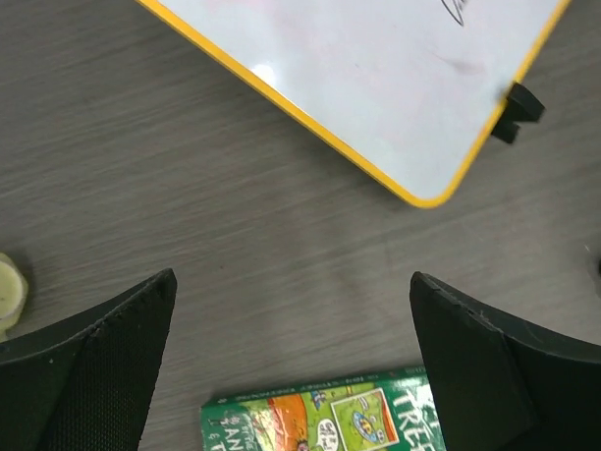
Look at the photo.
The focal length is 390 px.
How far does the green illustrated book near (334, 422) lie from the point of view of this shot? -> 269 mm
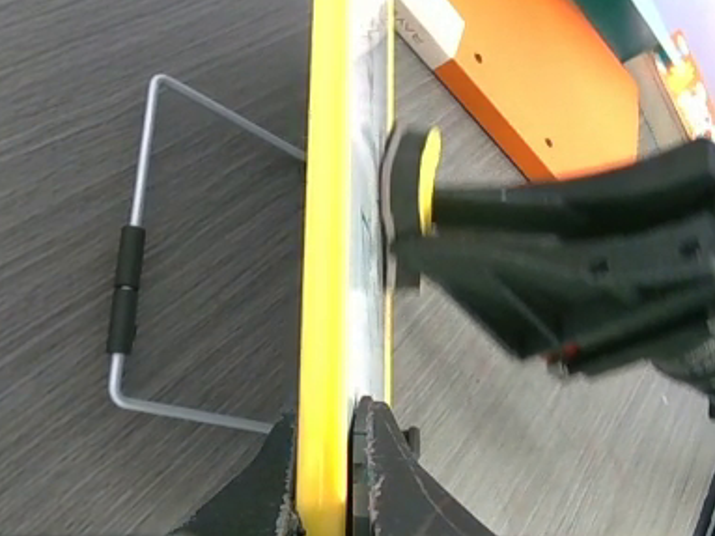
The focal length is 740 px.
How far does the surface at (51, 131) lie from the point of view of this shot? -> 312 mm
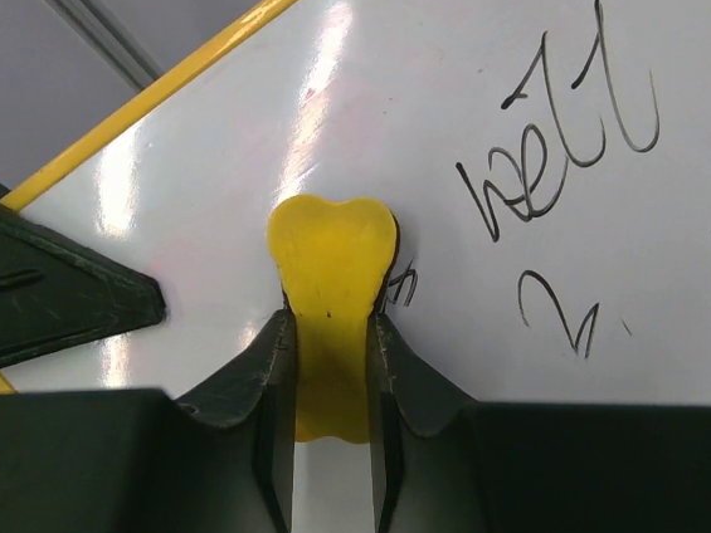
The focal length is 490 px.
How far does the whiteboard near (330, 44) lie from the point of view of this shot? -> 146 mm
